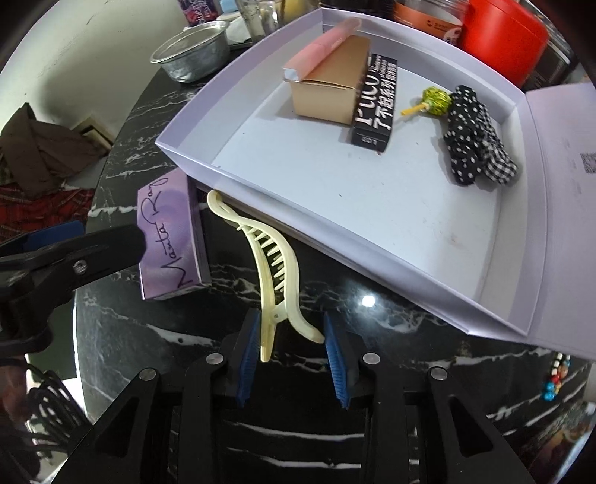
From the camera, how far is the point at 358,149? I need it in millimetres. 145 mm
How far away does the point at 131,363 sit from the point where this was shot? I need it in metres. 0.138 m
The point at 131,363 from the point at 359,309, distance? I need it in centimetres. 18.1 cm
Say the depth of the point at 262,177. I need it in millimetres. 149 mm
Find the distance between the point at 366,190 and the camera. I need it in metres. 0.139 m
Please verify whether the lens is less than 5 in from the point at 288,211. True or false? True
